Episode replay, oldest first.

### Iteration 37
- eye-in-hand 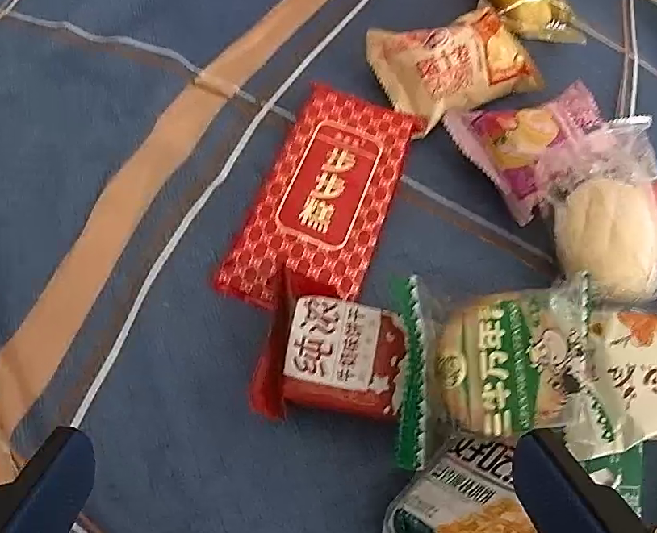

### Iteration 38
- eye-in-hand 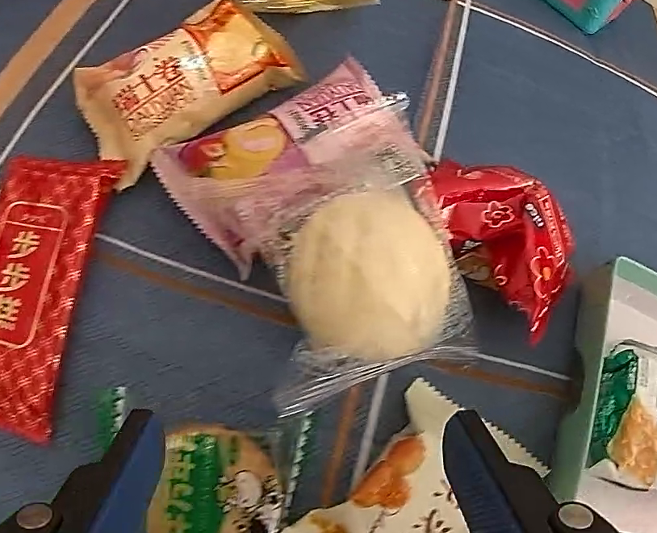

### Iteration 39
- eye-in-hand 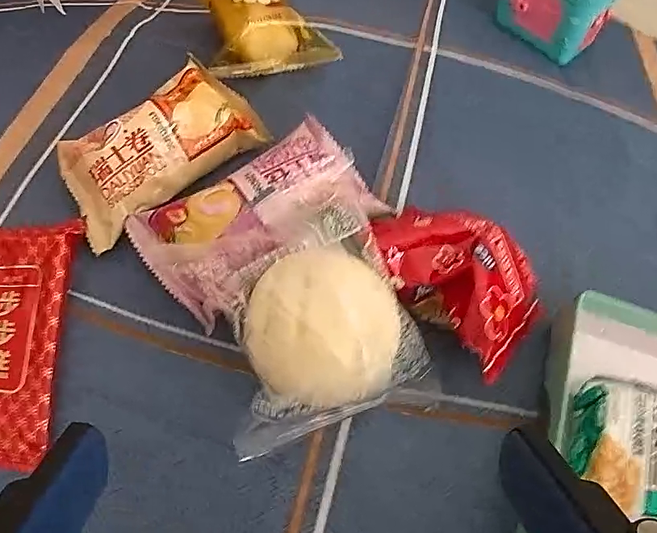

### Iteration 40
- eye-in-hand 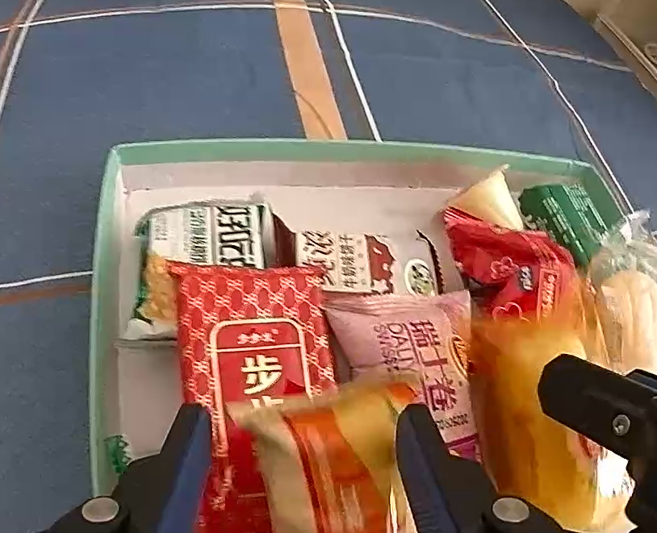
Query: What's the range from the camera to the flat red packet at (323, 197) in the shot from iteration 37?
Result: I'd estimate 216 mm.
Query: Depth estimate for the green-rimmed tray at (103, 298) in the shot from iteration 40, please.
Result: It's 180 mm away.
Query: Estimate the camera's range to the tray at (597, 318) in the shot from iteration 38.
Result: The camera is 189 mm from the tray at (597, 318) in the shot from iteration 38.
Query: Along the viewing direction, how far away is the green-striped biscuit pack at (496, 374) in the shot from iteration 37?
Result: The depth is 153 mm.
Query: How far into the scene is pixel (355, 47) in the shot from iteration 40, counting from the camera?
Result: 344 mm or so.
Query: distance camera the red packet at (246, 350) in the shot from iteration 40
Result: The depth is 165 mm.
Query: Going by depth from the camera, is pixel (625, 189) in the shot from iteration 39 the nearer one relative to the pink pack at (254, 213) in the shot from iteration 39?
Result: No
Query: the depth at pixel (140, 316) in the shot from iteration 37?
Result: Maybe 193 mm.
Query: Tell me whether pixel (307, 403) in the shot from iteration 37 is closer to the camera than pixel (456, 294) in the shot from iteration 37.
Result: Yes
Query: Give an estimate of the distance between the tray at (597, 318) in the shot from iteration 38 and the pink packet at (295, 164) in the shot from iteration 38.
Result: About 140 mm.
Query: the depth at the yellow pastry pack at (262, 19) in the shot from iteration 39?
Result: It's 250 mm away.
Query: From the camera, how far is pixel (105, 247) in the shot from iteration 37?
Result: Approximately 204 mm.
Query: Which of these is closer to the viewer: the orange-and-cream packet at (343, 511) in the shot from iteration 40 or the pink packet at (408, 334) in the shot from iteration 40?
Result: The orange-and-cream packet sits closer.
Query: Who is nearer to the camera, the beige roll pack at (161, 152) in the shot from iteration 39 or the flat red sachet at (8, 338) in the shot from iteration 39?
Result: The flat red sachet sits closer.
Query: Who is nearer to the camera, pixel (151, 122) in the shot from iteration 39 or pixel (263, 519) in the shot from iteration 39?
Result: Looks like pixel (263, 519) in the shot from iteration 39.
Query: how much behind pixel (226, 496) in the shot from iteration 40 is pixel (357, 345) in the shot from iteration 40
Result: That's about 29 mm.
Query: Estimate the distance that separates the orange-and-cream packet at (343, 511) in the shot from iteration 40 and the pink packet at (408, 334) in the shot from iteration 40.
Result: They're about 75 mm apart.
